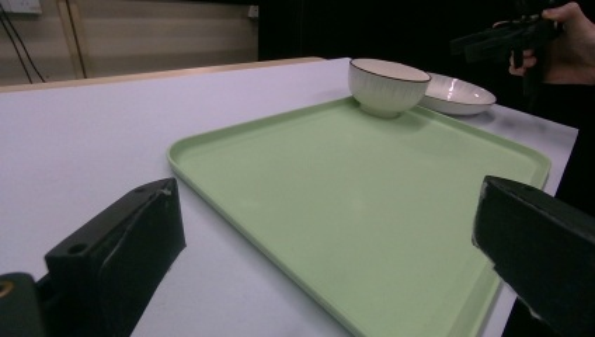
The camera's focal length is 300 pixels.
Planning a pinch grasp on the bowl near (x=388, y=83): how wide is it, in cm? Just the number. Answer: 9.8
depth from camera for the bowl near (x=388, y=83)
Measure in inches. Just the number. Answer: 15.2
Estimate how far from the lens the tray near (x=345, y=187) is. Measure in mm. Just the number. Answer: 274
